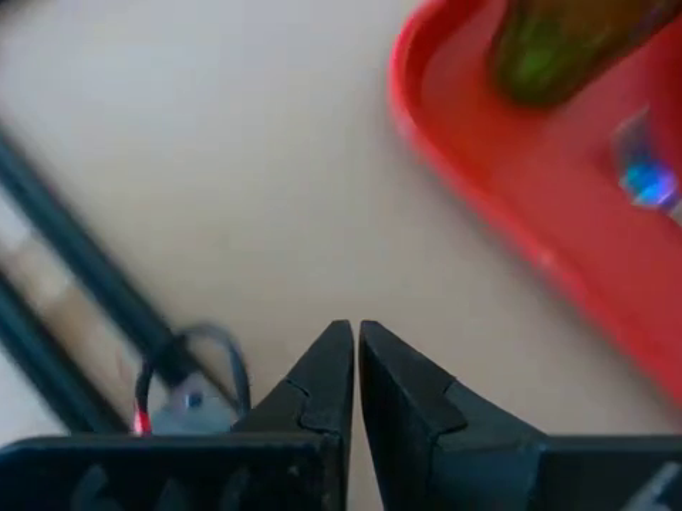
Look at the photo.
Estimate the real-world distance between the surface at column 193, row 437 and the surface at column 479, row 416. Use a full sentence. Measured point to point, the surface at column 193, row 437 and the surface at column 479, row 416 are 4.2 centimeters apart.
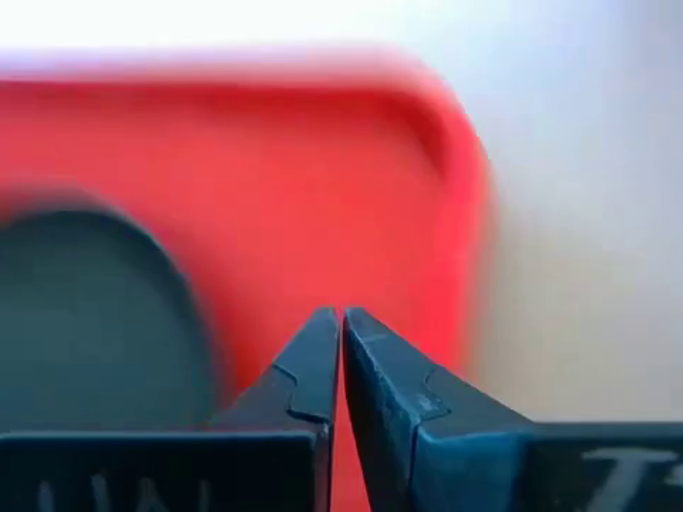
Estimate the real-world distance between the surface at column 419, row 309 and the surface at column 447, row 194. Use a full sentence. Measured point to point, the surface at column 419, row 309 and the surface at column 447, row 194 are 6.4 centimeters apart.
